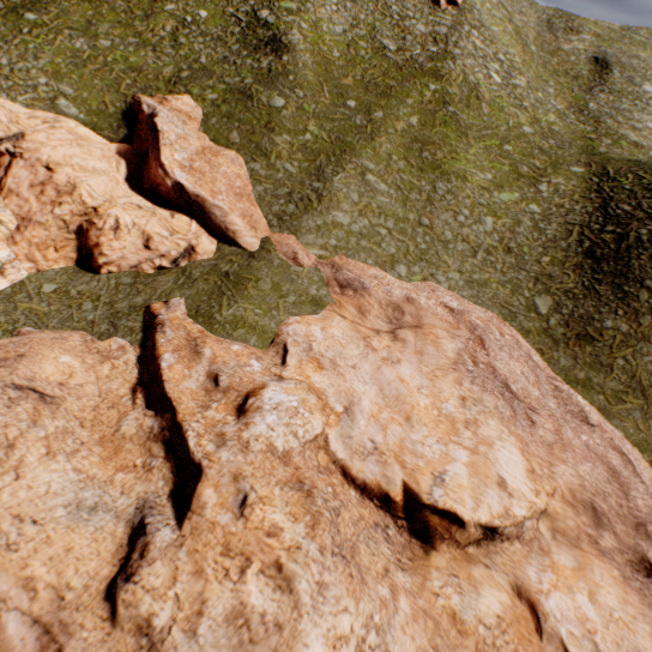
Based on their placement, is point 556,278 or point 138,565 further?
point 556,278

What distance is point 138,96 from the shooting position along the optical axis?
101 feet

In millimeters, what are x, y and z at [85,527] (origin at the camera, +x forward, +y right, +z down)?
(13924, -8279, 6962)

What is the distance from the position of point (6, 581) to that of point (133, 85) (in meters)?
35.7

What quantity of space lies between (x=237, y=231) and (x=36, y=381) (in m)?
13.4

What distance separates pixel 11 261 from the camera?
23.6 metres

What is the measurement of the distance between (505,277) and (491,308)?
2.97m

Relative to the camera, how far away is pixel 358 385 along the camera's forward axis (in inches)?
784

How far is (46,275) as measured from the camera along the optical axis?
23960 mm

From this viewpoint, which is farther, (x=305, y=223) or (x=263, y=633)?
(x=305, y=223)

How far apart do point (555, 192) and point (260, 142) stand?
24.7m

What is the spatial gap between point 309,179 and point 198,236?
9560 millimetres

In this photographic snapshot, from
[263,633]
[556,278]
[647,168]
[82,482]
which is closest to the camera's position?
[263,633]

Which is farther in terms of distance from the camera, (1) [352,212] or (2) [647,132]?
(2) [647,132]

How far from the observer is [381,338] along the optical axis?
2270 centimetres

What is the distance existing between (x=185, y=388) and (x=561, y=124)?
150ft

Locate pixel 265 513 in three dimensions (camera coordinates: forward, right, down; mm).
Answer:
(14183, -2153, 6744)

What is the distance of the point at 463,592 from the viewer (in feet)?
50.0

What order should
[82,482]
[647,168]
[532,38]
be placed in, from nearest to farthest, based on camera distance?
[82,482] < [647,168] < [532,38]

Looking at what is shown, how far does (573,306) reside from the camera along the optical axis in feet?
84.2

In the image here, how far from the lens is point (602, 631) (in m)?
15.2

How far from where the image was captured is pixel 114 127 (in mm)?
30773

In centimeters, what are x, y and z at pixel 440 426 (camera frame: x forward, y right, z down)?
(1898, 572, 495)
